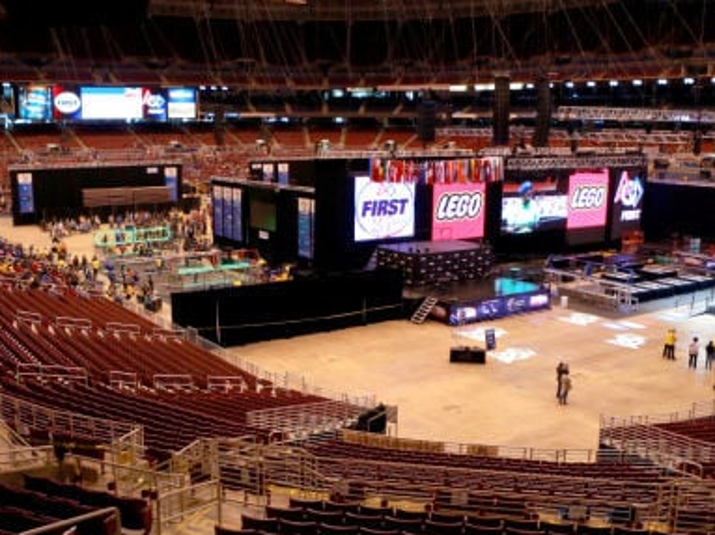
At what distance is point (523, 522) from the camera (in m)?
9.90

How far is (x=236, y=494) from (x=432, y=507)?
9.84 ft

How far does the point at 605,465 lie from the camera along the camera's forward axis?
15.7 metres

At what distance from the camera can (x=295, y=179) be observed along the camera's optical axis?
45.5 metres

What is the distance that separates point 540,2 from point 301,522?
66270mm

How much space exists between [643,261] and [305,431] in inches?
1166

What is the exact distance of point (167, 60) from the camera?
238 feet

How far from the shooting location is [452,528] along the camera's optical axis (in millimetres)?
9021

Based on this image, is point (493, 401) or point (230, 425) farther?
point (493, 401)

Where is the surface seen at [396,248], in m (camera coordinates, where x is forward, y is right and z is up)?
(34.34, 1.67, 0.80)

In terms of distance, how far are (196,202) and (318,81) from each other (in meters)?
25.0

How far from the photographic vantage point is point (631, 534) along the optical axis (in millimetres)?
9505

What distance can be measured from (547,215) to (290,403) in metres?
25.1

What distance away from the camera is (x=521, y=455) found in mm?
18772

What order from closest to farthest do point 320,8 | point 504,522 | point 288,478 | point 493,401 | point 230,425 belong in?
point 504,522 → point 288,478 → point 230,425 → point 493,401 → point 320,8

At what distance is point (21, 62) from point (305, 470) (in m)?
64.6

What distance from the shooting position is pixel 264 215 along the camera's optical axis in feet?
121

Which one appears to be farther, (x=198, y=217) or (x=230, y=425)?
(x=198, y=217)

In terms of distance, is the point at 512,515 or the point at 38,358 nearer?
the point at 512,515

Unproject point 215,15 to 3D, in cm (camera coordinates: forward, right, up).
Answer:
(7471, -1352, 2393)

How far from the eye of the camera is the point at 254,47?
76423 millimetres

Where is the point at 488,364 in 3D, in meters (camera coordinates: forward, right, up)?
(25.99, 4.25, -3.18)

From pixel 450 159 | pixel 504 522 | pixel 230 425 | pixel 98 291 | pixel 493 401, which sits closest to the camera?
pixel 504 522
